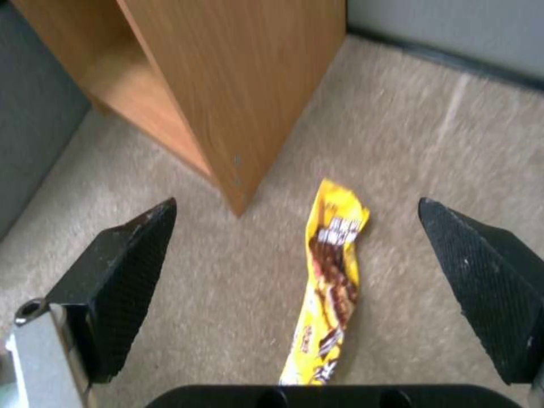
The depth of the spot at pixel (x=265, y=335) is 306 mm.
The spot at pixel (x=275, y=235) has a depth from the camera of 354 mm.
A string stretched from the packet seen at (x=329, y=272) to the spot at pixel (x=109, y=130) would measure 488 mm.
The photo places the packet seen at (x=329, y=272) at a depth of 297 mm.
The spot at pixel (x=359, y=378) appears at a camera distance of 268 mm.
